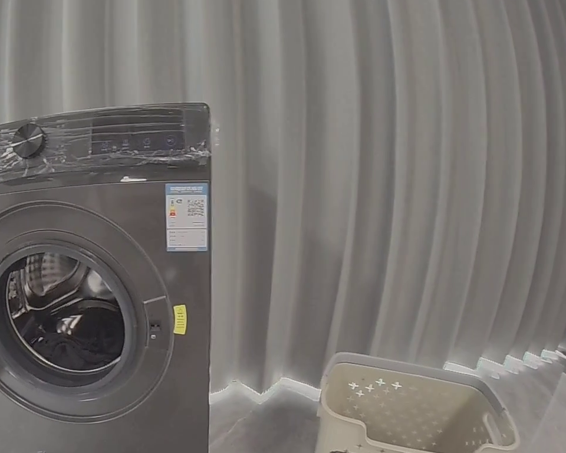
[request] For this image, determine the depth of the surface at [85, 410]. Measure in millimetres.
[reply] 450 millimeters
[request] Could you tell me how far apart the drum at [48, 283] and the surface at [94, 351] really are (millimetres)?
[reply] 242 millimeters
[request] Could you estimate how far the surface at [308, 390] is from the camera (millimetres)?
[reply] 1063 millimeters
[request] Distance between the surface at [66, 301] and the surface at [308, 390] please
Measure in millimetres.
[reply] 897 millimeters
